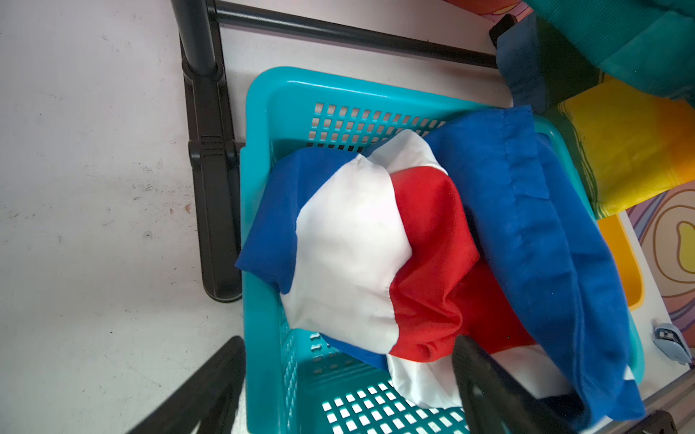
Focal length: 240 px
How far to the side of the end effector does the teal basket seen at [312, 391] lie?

About 3.2 cm left, I think.

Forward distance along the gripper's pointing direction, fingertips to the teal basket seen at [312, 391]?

The teal basket seen at [312, 391]: 6.1 cm.

